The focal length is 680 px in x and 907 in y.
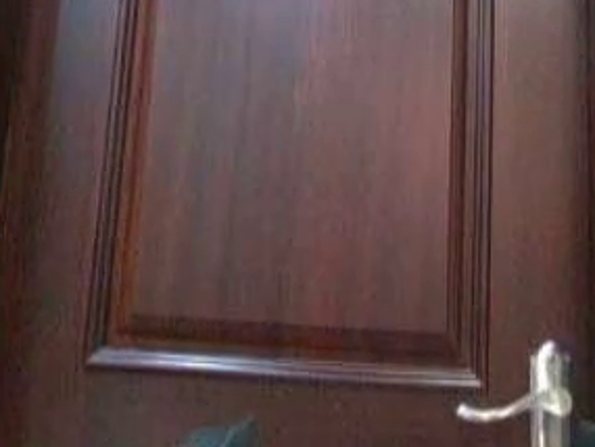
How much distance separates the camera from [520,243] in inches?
27.76

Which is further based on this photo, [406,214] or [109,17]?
[109,17]

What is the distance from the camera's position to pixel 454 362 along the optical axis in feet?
2.278

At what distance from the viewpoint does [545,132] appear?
720 millimetres

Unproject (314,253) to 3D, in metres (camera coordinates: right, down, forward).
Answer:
(0.019, 0.024, 0.737)

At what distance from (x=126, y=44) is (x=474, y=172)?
40.9cm

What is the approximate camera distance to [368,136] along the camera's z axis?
0.751m

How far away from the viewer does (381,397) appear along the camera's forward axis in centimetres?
69.5

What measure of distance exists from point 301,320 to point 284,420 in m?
0.079

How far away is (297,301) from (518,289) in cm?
23.5

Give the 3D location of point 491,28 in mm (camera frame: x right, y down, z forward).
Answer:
(220, -166, 749)

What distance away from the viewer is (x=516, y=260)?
0.703 m

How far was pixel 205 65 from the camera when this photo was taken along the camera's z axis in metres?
0.790

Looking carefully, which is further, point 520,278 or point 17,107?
point 17,107

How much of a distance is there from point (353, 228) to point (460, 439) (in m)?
0.199

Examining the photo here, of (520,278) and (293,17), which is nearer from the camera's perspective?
(520,278)

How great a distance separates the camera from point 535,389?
2.202 feet

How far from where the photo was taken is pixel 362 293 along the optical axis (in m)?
0.721

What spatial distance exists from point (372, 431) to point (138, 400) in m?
0.242

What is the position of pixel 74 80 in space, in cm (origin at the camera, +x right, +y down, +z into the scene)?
(-24.8, -12.1, 80.0)

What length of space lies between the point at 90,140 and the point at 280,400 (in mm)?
303
